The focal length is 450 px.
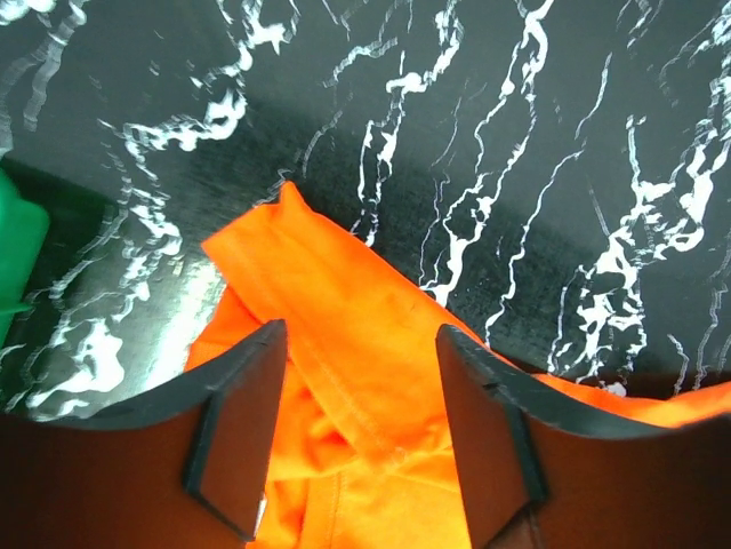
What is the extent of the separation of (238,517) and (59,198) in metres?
0.213

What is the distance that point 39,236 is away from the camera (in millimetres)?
226

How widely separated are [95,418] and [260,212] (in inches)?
6.98

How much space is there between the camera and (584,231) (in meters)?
0.269

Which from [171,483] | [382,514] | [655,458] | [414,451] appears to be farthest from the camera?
[382,514]

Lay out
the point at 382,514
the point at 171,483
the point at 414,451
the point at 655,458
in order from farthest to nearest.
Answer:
1. the point at 382,514
2. the point at 414,451
3. the point at 171,483
4. the point at 655,458

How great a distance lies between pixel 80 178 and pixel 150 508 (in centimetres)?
22.7

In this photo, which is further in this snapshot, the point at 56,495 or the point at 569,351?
the point at 569,351

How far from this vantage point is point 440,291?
260 millimetres

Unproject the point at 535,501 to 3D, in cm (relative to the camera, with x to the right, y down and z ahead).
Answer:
(2.5, 3.2, 6.4)

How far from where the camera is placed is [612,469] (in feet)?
0.155

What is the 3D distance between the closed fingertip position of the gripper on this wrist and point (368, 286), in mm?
83

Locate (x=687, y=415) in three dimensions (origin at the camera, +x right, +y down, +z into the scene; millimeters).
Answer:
(183, 78, 251)

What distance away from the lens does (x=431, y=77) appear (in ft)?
0.827

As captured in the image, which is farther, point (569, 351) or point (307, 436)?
point (569, 351)

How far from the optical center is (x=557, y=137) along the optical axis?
0.864ft

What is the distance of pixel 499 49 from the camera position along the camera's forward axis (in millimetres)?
256

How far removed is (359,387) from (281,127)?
0.146 metres

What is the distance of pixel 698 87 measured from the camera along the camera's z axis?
272 millimetres

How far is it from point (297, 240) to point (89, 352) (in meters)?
0.129

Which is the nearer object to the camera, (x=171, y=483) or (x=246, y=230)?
(x=171, y=483)

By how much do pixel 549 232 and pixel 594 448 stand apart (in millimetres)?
239

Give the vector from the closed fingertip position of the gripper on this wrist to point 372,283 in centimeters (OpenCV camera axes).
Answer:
(0.5, -1.7, 8.2)

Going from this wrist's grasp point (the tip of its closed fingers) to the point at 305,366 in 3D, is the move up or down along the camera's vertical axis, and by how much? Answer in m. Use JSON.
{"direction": "down", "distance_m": 0.025}

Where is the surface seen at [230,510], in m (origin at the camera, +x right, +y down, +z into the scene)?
(-0.028, 0.048, 0.091)

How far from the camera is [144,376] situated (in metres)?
0.243

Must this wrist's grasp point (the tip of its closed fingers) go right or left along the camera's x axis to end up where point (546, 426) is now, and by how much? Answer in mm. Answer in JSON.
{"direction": "right", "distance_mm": 29}
